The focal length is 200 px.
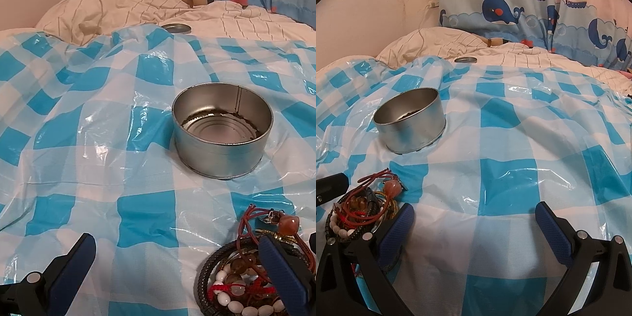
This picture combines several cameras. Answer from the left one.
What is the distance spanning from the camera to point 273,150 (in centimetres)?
19.7

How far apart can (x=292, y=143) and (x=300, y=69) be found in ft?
0.789

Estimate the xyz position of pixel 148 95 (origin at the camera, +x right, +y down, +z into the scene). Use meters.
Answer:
(-0.013, -0.079, 0.246)

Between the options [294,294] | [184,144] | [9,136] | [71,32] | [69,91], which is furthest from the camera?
[71,32]

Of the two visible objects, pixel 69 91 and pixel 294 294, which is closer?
pixel 294 294

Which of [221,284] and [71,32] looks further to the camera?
[71,32]

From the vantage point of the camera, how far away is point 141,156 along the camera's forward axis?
207 mm

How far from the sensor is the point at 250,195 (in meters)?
0.171

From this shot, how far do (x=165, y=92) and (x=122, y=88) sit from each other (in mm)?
58

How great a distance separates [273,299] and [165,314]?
0.070 m

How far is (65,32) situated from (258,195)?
68.5 centimetres

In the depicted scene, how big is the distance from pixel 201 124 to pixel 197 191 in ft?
0.306

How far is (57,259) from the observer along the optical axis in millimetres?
78

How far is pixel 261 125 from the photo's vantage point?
7.75 inches

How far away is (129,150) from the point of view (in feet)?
0.695

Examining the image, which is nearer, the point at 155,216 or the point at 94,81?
the point at 155,216

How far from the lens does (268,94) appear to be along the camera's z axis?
24.1 cm

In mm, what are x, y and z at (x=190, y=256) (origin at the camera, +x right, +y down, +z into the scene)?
(24, 74, 139)

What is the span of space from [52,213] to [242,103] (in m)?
0.240

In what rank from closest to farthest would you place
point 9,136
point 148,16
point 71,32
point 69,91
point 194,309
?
point 194,309 < point 9,136 < point 69,91 < point 71,32 < point 148,16

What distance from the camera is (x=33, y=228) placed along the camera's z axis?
170 millimetres

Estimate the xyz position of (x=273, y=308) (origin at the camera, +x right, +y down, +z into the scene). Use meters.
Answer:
(0.070, 0.091, 0.083)

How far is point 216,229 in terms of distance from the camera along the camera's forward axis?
151mm
